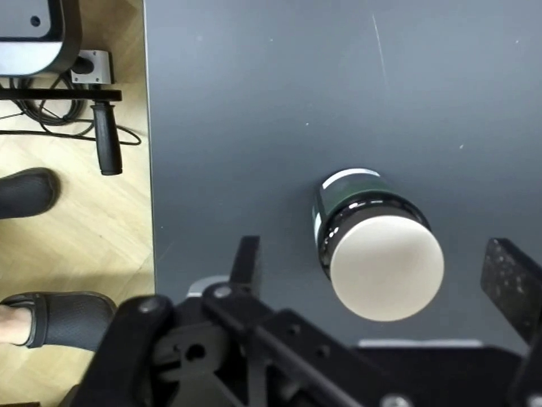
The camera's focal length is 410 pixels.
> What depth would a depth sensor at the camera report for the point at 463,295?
approximately 33.2 cm
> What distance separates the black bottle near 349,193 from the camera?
approximately 23.7 cm
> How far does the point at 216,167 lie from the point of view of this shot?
approximately 31.2 cm
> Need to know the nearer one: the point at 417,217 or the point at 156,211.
the point at 417,217
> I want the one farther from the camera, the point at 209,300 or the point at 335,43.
the point at 335,43
